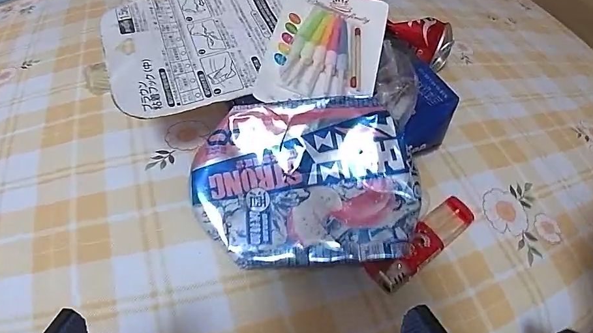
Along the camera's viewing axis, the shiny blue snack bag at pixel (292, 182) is 208 millimetres out.
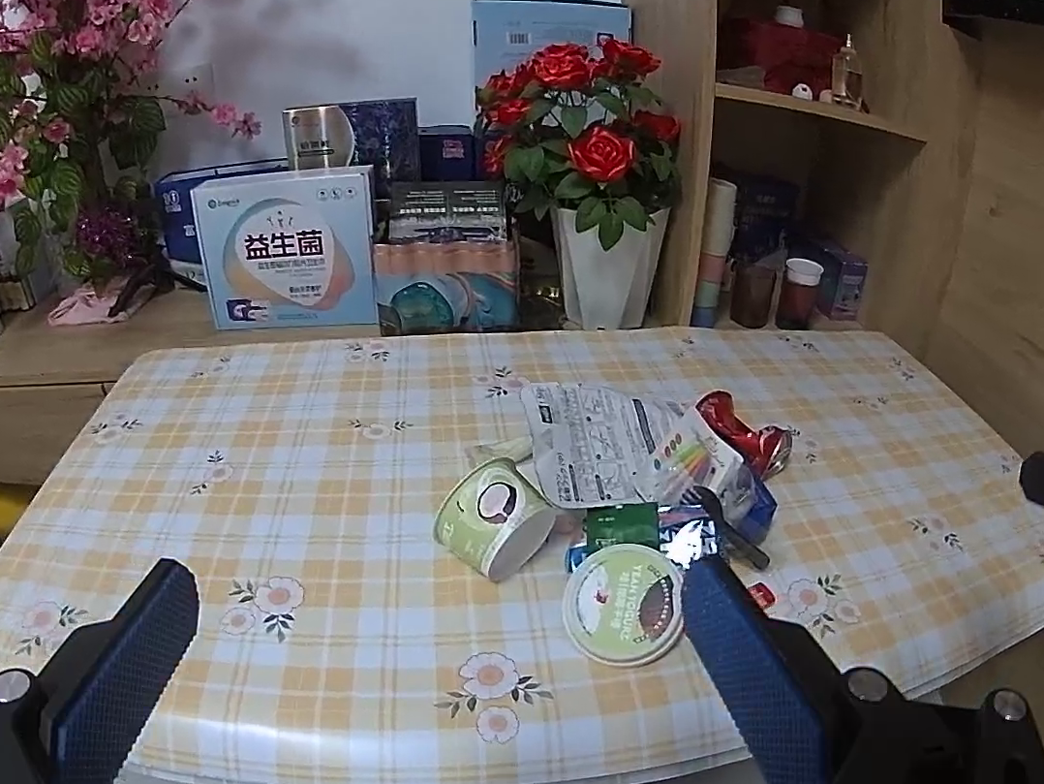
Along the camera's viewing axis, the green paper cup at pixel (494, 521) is 409 millimetres out.
